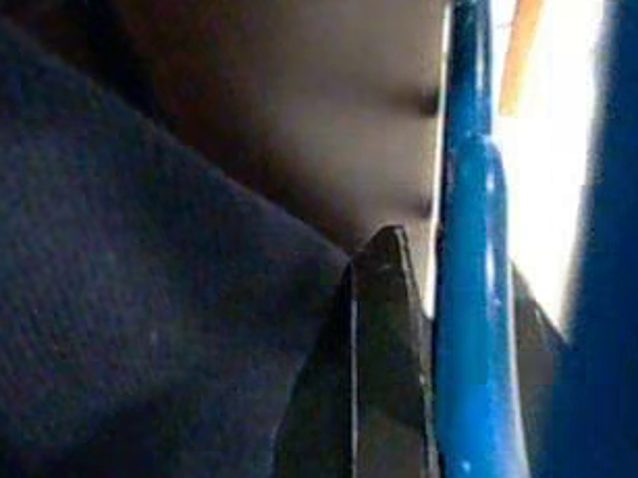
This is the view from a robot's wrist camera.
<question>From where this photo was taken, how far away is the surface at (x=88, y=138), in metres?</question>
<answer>0.065m</answer>
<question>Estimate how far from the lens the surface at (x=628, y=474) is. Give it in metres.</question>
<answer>0.061m</answer>
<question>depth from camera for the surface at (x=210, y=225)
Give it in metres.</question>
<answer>0.078m</answer>
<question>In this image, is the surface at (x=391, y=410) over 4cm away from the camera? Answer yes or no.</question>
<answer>yes</answer>
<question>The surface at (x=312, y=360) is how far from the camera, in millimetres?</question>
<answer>82mm</answer>
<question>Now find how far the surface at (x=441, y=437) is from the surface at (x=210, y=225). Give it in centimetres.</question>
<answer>2.8cm</answer>
